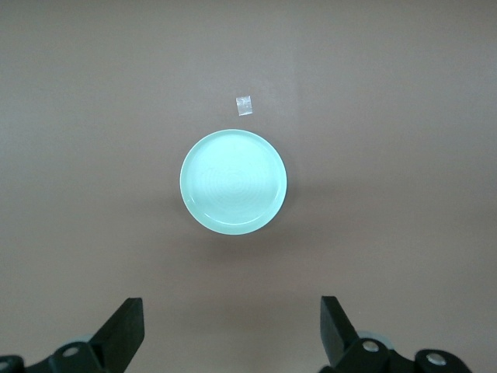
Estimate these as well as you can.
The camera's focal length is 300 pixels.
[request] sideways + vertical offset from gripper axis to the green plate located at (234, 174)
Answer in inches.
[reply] left by 0.8 in and up by 2.2 in
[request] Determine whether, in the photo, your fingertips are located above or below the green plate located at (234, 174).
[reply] below
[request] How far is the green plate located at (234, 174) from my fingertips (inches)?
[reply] approx 14.9 in
